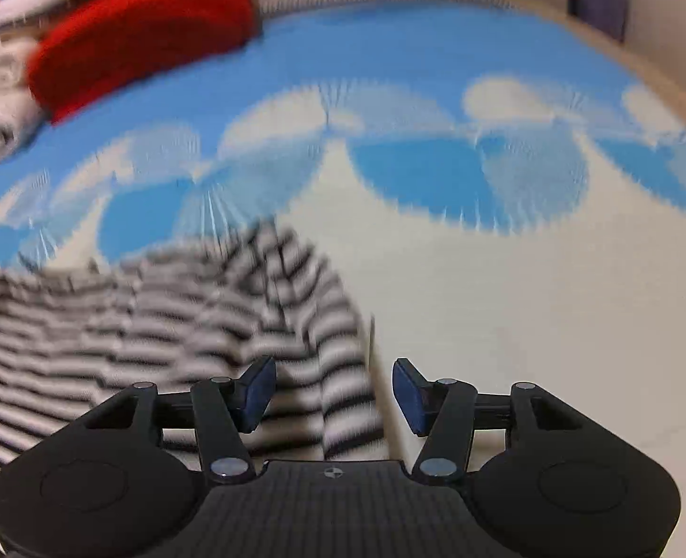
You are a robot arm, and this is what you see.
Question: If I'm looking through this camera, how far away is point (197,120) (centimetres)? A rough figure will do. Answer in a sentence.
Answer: The depth is 44 centimeters.

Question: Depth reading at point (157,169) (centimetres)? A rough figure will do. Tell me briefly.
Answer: Somewhere near 38 centimeters.

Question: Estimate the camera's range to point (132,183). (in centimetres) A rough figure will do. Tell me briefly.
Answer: Roughly 37 centimeters.

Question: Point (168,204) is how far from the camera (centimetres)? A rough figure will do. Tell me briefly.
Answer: Approximately 33 centimeters.

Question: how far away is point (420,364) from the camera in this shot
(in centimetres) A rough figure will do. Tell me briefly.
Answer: Roughly 21 centimeters.

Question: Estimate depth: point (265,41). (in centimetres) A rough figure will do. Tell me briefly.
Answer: About 65 centimeters.

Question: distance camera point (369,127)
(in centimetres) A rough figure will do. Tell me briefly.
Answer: 37 centimeters.

